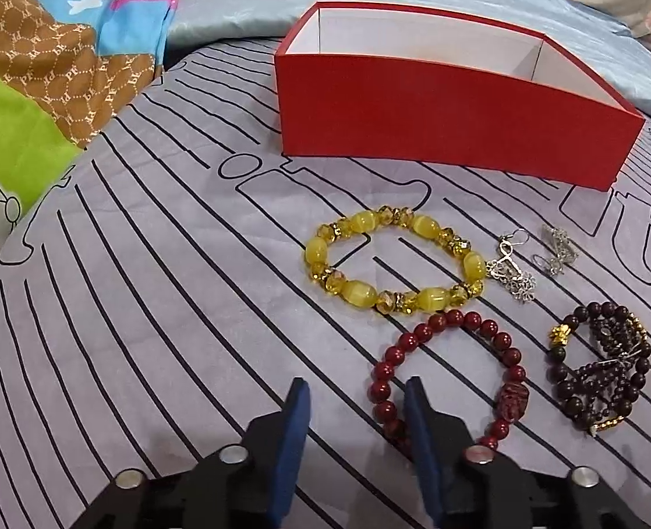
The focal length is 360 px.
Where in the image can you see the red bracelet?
(448, 376)

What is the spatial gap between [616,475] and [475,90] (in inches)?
7.75

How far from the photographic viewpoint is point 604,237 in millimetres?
170

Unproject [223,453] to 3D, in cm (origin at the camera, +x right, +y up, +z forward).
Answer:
(-2.5, -4.4, 7.3)

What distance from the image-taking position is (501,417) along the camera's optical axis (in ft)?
0.372

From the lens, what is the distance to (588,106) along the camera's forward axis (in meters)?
0.149

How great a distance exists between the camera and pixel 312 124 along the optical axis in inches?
7.54

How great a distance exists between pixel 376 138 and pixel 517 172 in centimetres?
9.3

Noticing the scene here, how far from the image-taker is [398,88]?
0.168m

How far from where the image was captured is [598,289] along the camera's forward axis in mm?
148

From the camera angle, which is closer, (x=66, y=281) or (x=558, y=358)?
(x=558, y=358)

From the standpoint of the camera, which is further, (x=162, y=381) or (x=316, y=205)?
(x=316, y=205)

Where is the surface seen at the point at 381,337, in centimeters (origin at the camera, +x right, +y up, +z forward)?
(2.2, -2.9, 13.9)

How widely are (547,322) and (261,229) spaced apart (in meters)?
0.143

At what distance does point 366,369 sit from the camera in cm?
13.1

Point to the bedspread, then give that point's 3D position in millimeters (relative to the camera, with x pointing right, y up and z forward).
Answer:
[134,288], at (-91, -10, 153)

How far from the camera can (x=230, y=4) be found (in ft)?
1.287

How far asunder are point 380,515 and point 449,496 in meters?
0.050

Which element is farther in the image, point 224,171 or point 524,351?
point 224,171
